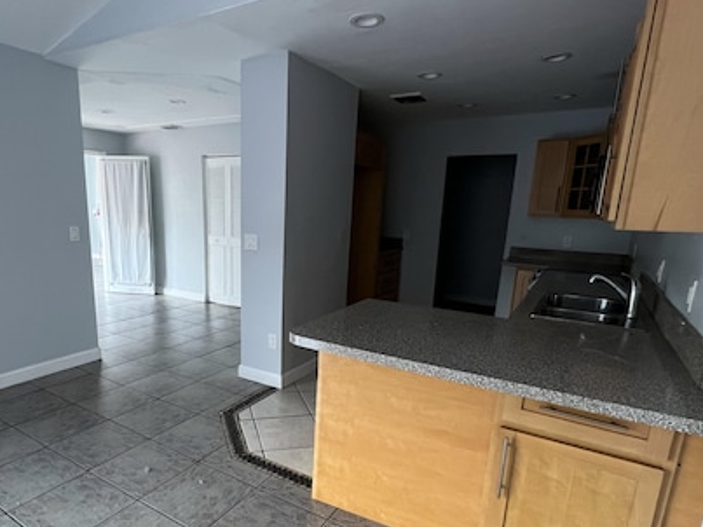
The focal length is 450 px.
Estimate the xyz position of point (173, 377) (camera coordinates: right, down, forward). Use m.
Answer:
(-1.46, 0.94, 3.41)

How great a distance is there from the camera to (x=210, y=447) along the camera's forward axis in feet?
7.95

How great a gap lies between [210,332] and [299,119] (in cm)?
261

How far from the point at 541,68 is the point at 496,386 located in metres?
2.77

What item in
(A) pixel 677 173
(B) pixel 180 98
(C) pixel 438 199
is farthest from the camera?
(C) pixel 438 199

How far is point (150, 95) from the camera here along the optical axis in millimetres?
4290

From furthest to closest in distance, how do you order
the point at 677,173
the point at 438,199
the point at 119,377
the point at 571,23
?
the point at 438,199, the point at 119,377, the point at 571,23, the point at 677,173

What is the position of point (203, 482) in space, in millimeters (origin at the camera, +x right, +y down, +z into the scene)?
(-764, 1123, 2098)

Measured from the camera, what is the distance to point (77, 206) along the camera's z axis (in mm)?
3447

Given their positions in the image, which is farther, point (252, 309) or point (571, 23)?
point (252, 309)

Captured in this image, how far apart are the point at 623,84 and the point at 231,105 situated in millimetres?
3824

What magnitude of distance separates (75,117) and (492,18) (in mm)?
2999

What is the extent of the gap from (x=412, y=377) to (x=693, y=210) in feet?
3.35

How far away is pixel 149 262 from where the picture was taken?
631 centimetres

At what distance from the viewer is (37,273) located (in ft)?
10.4

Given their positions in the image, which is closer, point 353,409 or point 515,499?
point 515,499

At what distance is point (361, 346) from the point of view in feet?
5.58

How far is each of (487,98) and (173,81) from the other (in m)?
2.76

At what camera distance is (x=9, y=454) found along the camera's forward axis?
84.8 inches

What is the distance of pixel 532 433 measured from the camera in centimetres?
160

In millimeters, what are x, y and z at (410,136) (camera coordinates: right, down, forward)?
(655, -1497, 5828)

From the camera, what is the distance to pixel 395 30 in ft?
8.79
